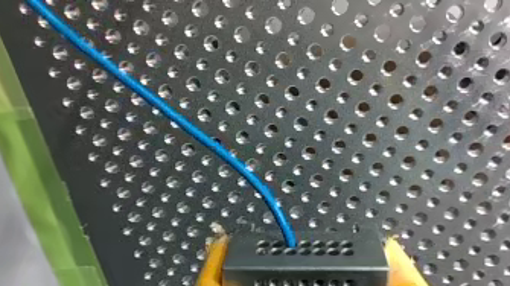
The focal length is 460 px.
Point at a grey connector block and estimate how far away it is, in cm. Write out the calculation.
Position in the image: (332, 270)
Edge pixels: (224, 266), (387, 266)
Size in pixels = 387 - 224 = 163 px
Physical size ≈ 3.9 cm
Distance from the camera = focal length · physical size / size in pixels = 460 · 3.9 / 163 = 11.0 cm
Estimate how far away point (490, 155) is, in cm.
28.3
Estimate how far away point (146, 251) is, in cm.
35.3
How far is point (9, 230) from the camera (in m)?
0.36
